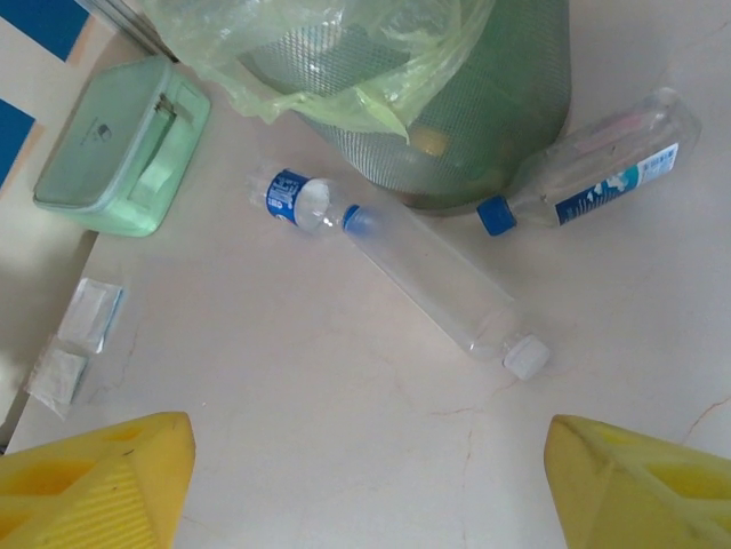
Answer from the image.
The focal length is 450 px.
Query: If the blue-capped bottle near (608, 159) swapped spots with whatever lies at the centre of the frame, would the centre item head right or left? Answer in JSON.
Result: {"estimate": "right"}
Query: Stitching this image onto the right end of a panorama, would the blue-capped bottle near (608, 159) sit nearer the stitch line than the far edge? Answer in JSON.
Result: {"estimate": "no"}
